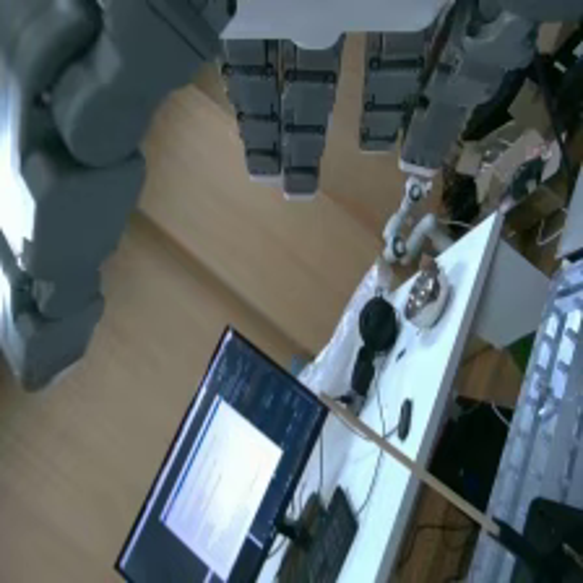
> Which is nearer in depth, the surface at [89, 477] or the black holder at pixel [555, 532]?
That would be the black holder at pixel [555, 532].
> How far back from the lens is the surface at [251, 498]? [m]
Maybe 0.904 metres.
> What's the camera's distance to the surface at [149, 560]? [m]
Roughly 0.889 metres from the viewpoint.
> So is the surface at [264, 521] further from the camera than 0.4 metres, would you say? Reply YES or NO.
YES
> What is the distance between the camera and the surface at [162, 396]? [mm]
The depth is 2547 millimetres.
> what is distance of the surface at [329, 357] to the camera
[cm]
Its depth is about 101.5 centimetres.
